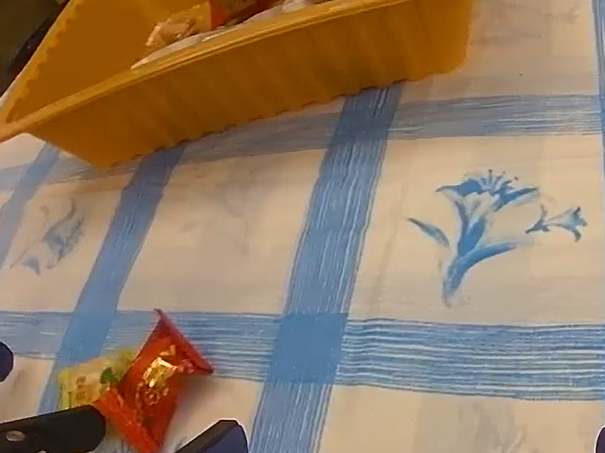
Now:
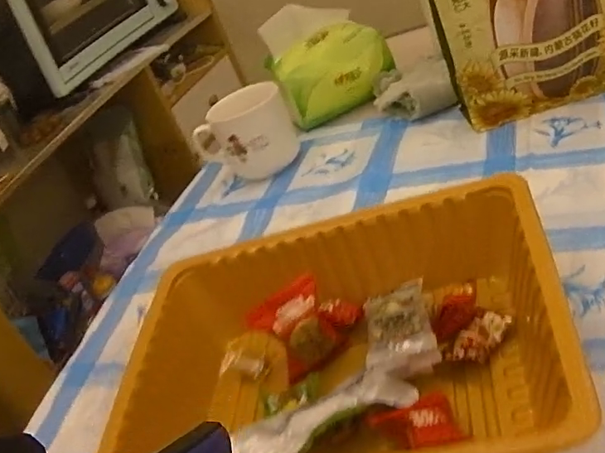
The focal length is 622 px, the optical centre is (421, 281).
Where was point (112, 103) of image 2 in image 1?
out of view
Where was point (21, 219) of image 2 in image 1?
out of view
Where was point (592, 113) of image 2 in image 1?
out of view
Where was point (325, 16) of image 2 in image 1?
out of view
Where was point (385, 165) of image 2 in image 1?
out of view
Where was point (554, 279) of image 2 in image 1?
out of view
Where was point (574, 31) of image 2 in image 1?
out of view
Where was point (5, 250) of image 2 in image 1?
out of view
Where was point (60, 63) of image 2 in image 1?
out of view
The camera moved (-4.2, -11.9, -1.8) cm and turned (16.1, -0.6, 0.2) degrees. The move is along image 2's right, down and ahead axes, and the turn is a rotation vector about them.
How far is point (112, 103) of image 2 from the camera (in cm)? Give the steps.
Match in image 1: out of view, so can't triangulate
Depth ≈ 118.4 cm
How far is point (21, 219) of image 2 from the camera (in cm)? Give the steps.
Match in image 1: out of view, so can't triangulate
Depth ≈ 121.7 cm
